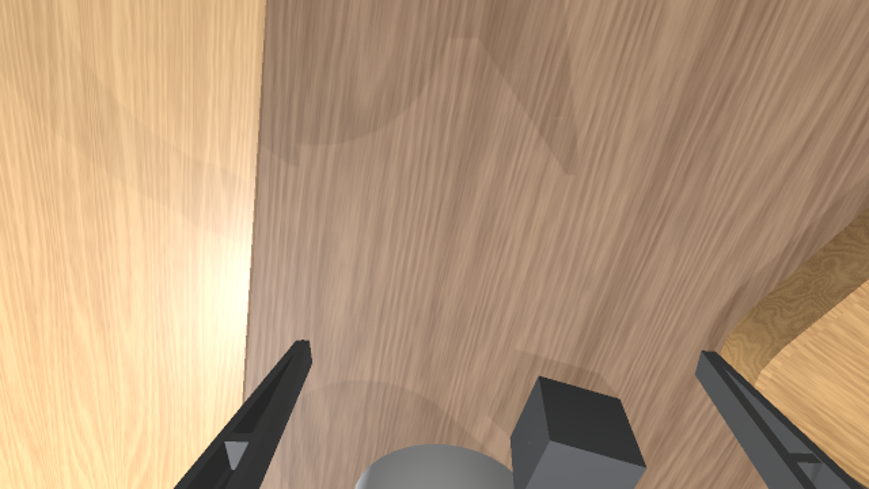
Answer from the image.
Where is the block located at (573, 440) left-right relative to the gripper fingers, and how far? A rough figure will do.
Maybe 3cm right.
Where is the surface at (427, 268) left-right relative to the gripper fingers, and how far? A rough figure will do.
Maybe 2cm left.
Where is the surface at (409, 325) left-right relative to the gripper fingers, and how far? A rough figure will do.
Maybe 3cm left.
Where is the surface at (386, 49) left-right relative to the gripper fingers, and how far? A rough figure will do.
Maybe 3cm left.
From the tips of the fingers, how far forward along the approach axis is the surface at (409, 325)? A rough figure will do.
The surface at (409, 325) is 7cm ahead.
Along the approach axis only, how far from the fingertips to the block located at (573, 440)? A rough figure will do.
4cm from the fingertips.
